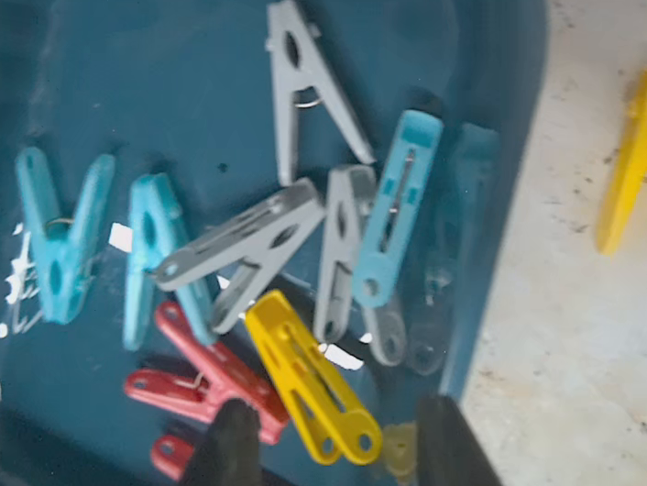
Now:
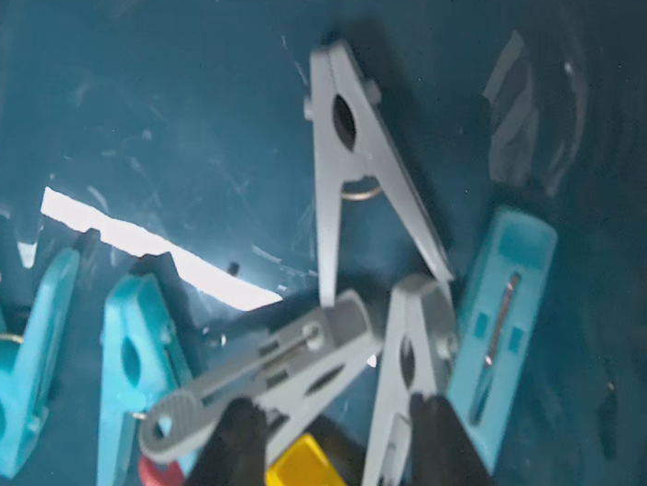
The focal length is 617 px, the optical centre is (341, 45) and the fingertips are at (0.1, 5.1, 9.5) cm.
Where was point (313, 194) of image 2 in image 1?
[273, 103]
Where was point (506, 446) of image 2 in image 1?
[404, 263]
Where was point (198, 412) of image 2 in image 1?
[195, 258]
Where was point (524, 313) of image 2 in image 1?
[418, 177]
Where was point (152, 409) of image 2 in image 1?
[163, 261]
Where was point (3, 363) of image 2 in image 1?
[60, 237]
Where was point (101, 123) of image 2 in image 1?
[129, 63]
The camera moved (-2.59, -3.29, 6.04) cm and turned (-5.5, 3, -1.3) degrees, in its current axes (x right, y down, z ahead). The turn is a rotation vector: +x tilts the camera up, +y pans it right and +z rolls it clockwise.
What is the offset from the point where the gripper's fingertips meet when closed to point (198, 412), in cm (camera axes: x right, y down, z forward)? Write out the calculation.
In image 1: (195, 258)
Lens distortion: small
With the camera's turn undone = (195, 258) rotated by (5.5, -3, 1.3) degrees = (161, 192)
Parallax in y = 192 - 412 = -220 px
Pixels from centre = 192 - 45 = 147 px
Depth = (focal length * move down - pixels from centre * move ahead) / parallax = (617 * (-3.29) - 147 * 6.04) / (-220) = (-2029.93 - 887.88) / (-220) = -2917.81 / (-220) = 13.3 cm
Right of the camera: about -3.1 cm
Down from the camera: about 7.4 cm
From the fingertips = (right, down, depth) - fingertips = (-3.1, 7.4, 13.3) - (0.1, 5.1, 9.5) = (-3.2, 2.3, 3.8) cm
Would closing now pinch that exact spot? no
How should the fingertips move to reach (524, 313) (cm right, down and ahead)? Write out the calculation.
In image 1: (418, 177)
Lens distortion: small
With the camera's turn undone = (418, 177) rotated by (5.5, -3, 1.3) degrees = (382, 117)
Parallax in y = 117 - 313 = -196 px
Pixels from centre = 117 - 45 = 72 px
Depth = (focal length * move down - pixels from centre * move ahead) / parallax = (617 * (-3.29) - 72 * 6.04) / (-196) = (-2029.93 - 434.88) / (-196) = -2464.81 / (-196) = 12.6 cm
Right of the camera: about 3.7 cm
Down from the camera: about 5.1 cm
From the fingertips = (right, down, depth) - fingertips = (3.7, 5.1, 12.6) - (0.1, 5.1, 9.5) = (3.6, 0.0, 3.1) cm
Would closing now pinch that exact spot? no
